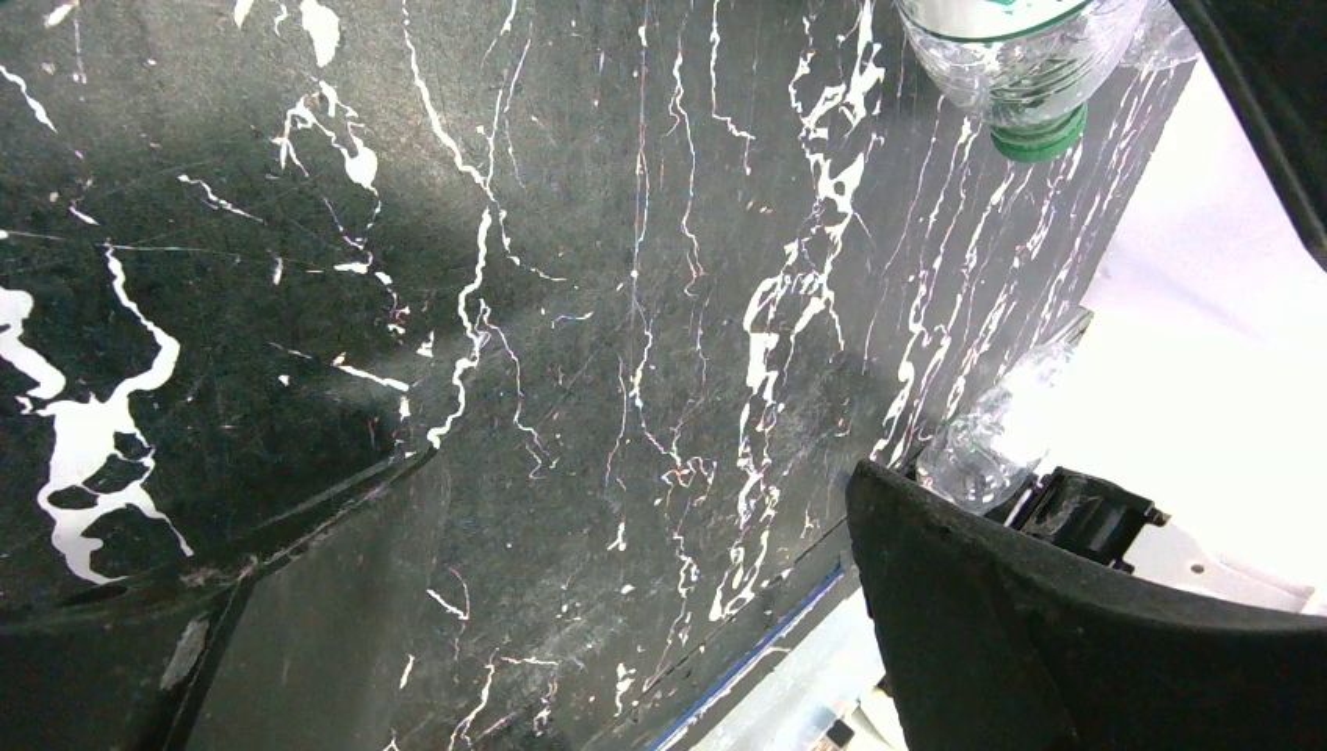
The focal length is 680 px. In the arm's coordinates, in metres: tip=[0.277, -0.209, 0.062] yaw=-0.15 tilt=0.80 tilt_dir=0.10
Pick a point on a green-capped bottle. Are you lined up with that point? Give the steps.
Green-capped bottle: at (1025, 79)
Spot straight below the gripper: (525, 379)
Gap right in the image ~ 0.141 m
Gap up in the image ~ 0.055 m
Image right, in the arm's axes = (cos(yaw), sin(yaw)) = (cos(-0.15), sin(-0.15)) = (0.989, -0.149)
Image up, in the arm's axes = (-sin(yaw), cos(yaw)) = (0.149, 0.989)
Move = gap right * image right + gap up * image up = 0.141 * (0.989, -0.149) + 0.055 * (0.149, 0.989) = (0.148, 0.033) m
Goal = tip + move = (0.277, -0.209) + (0.148, 0.033) = (0.425, -0.176) m
Length of the move = sqrt(0.148**2 + 0.033**2) = 0.152 m
Lined up (within 0.02 m)? 0.152 >= 0.02, so no
